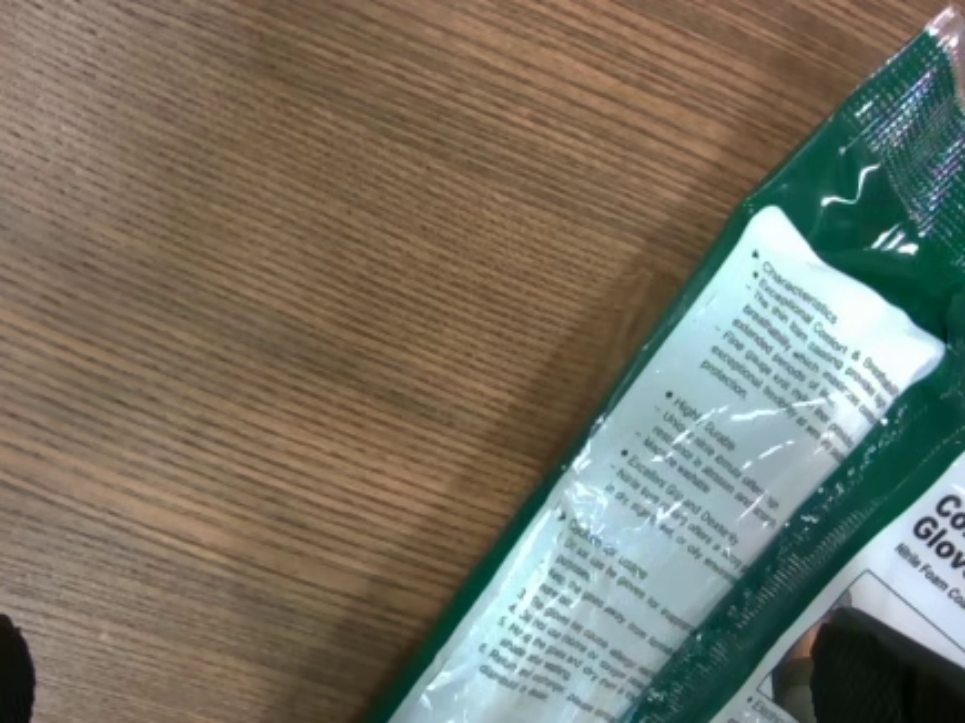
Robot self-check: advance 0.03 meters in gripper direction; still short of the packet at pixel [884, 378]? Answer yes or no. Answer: Yes
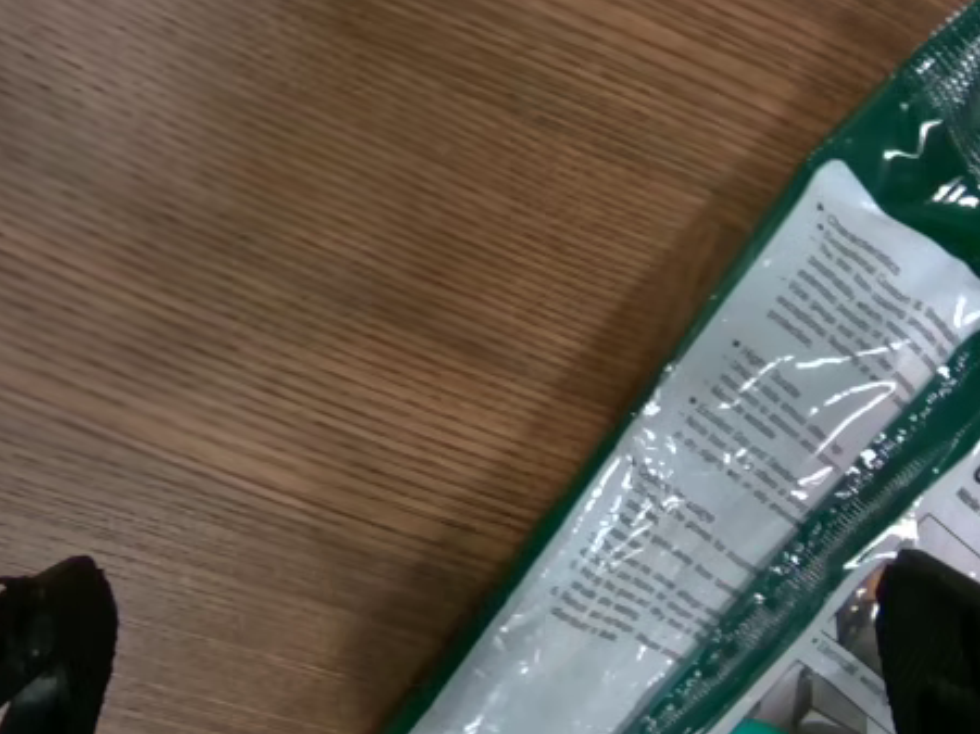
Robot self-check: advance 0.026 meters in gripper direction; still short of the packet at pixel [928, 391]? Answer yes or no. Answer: Yes
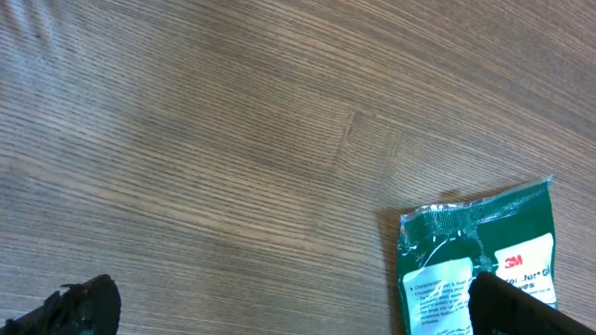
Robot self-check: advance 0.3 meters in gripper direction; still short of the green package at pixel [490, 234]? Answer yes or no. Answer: No
